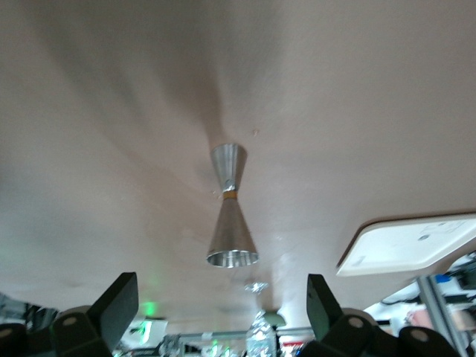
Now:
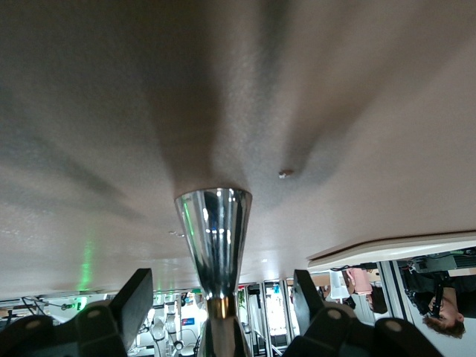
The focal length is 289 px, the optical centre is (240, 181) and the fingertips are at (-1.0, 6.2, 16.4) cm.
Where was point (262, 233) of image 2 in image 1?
[267, 200]
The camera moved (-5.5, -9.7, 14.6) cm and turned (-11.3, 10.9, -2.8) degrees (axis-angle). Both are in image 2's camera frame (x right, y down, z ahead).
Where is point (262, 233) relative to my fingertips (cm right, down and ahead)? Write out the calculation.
Match in image 1: (267, 200)
Lens distortion: small
Without the rotation = (267, 200) rotated by (11.3, -10.9, 2.8) degrees = (212, 143)
Parallax in y = 143 - 233 = -90 px
Pixels from centre = 143 - 181 = -38 px
Depth = (focal length × move down - pixels from centre × move ahead) / parallax = (289 × (-9.7) - (-38) × 14.6) / (-90) = (-2803.3 - (-554.8)) / (-90) = -2248.5 / (-90) = 25.0 cm
Right of the camera = (x - centre x) × depth / focal length = (262 - 240) × 25.0 / 289 = 1.9 cm
Down from the camera = (y - centre y) × depth / focal length = (233 - 181) × 25.0 / 289 = 4.5 cm
From the fingertips = (right, down, depth) - fingertips = (1.9, 4.5, 25.0) - (-1.0, 6.2, 16.4) = (2.9, -1.7, 8.6) cm
Between the fingers? no
